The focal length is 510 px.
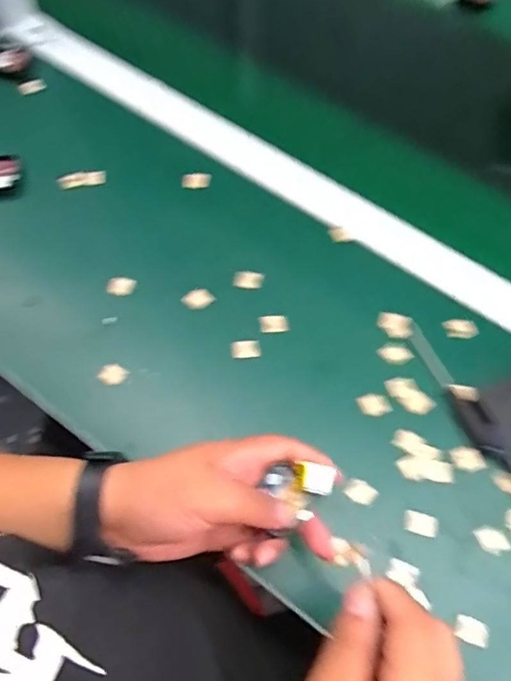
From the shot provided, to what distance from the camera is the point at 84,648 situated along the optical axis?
25.5 cm

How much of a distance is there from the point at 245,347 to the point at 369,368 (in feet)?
0.355

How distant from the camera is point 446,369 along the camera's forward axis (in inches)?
17.47

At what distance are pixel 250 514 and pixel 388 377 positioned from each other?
193 mm

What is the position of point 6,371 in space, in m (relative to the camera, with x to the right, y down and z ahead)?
(-0.217, 0.028, 0.430)

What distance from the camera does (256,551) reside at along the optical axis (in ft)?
1.043

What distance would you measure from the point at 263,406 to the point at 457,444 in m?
0.159

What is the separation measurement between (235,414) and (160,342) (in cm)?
9.3

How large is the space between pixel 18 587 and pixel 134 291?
278mm

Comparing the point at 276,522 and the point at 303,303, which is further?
the point at 303,303

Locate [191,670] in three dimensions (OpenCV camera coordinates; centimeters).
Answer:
(-4.0, 21.1, 30.7)

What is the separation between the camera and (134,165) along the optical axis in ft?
1.732

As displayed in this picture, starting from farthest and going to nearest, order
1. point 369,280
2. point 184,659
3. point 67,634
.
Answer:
point 369,280 > point 184,659 > point 67,634

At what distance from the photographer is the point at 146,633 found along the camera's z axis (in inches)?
11.69

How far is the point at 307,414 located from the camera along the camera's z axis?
43.1 cm

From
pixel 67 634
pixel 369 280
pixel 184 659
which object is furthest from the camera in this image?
pixel 369 280

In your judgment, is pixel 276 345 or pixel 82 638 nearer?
pixel 82 638

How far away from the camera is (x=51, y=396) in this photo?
424 millimetres

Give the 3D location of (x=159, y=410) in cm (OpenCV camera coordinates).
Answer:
(-8.3, 6.2, 42.9)

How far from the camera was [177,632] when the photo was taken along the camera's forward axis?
32.3cm

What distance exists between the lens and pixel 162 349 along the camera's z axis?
1.458 feet

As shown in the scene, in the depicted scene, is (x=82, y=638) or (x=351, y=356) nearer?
(x=82, y=638)

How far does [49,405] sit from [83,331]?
0.072 metres
